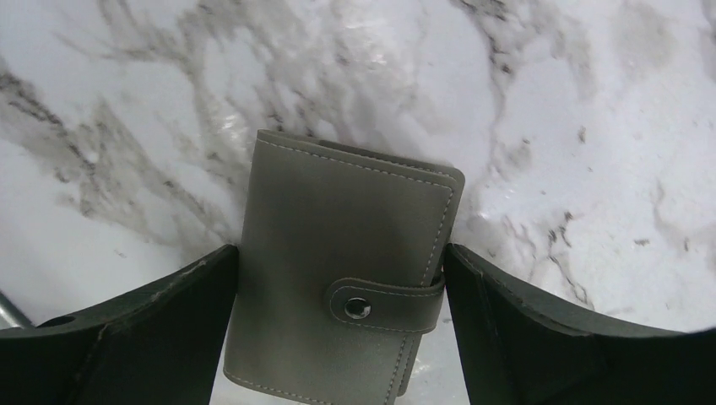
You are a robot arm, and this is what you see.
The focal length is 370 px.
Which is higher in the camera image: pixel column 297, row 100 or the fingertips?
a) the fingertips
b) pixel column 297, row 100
b
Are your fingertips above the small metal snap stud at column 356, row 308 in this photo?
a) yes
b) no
a
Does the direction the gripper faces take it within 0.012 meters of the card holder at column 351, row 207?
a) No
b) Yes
a
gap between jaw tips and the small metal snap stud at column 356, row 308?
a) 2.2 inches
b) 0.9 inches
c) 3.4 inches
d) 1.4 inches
b
